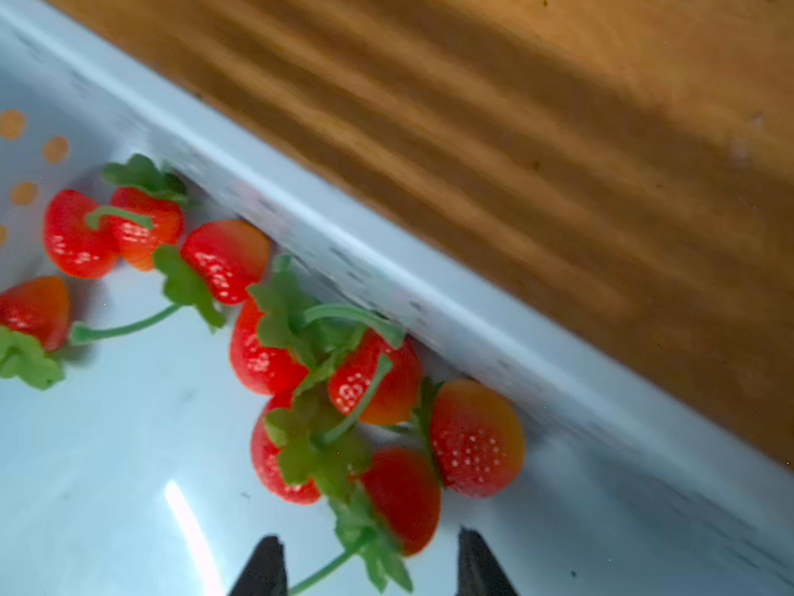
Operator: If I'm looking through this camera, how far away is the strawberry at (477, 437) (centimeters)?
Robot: 12.4 cm
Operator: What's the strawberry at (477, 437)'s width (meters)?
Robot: 0.023 m
